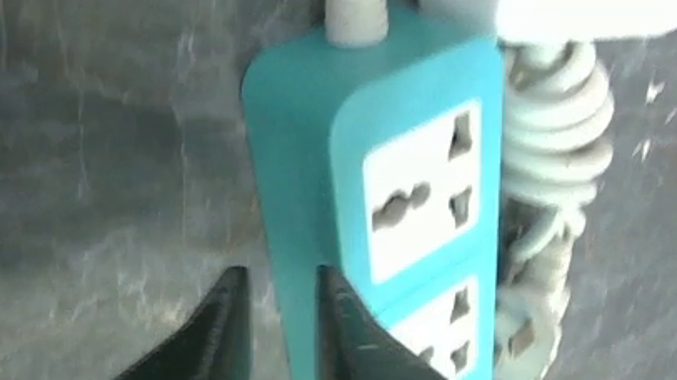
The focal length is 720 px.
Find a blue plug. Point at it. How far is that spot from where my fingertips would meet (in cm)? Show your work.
Where the fingertips would meet: at (280, 282), depth: about 14.9 cm
Blue plug: at (374, 119), depth: about 13.9 cm
Forward = object depth - fingertip depth = 13.9 - 14.9 = -1.0 cm
Right of the fingertips: about 1.8 cm
Down from the fingertips: about -3.3 cm
Straight-line distance = sqrt(forward^2 + right^2 + down^2) = sqrt((-1.0)^2 + 1.8^2 + (-3.3)^2) = 3.9 cm
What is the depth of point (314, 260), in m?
0.160
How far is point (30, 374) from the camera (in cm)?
15.2
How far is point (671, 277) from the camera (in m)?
0.341
